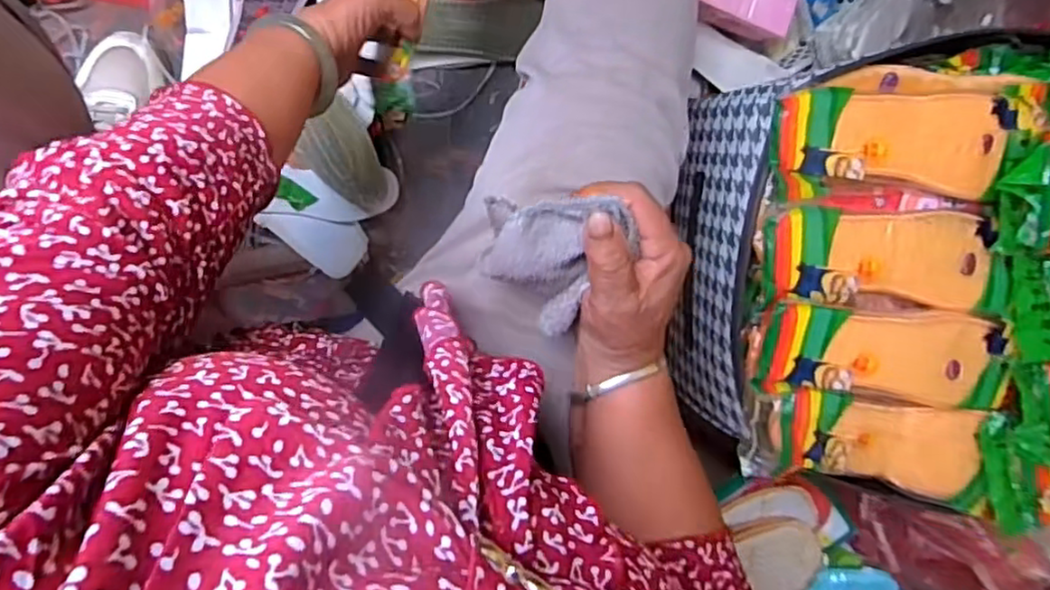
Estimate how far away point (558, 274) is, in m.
0.340
